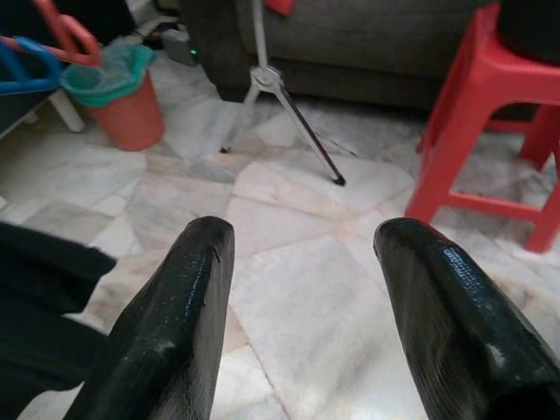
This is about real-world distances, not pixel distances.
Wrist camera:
[INFO] dist the point at (412,36) to the point at (399,38): 32 mm
[INFO] range to the point at (91,231): 1026 mm
[INFO] more distant of the point at (399,38) / the point at (413,258): The point at (399,38)
[INFO] the point at (511,252) range from camera: 878 mm
[INFO] shallower of the point at (412,36) and the point at (380,140): The point at (412,36)
[INFO] the point at (91,231) distance from the point at (380,140): 922 mm
[INFO] depth reading for the point at (325,252): 920 mm
